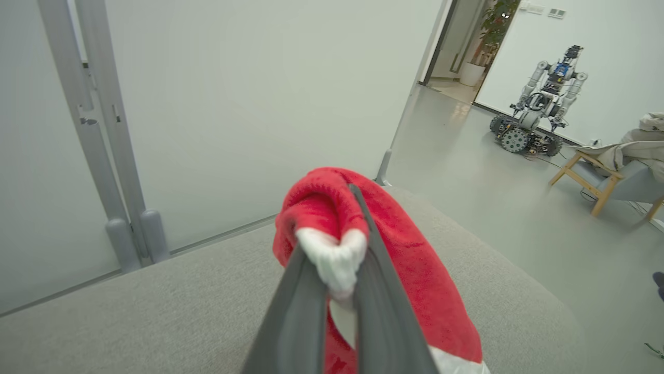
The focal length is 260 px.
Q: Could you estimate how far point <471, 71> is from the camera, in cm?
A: 447 cm.
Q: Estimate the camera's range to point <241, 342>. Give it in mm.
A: 292 mm.
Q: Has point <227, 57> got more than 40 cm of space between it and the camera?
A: Yes.
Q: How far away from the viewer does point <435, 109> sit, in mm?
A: 3255 mm.
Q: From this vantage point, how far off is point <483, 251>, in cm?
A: 54 cm.
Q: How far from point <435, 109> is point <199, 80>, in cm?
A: 325 cm.
